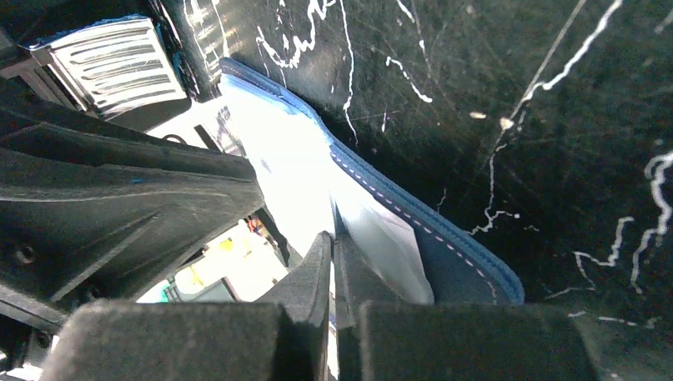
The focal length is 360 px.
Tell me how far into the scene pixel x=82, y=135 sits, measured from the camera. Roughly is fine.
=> ~12 centimetres
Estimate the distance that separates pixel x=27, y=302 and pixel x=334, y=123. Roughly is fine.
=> ~11 centimetres
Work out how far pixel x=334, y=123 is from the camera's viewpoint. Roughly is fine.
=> ~11 centimetres
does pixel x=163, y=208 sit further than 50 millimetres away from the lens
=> yes
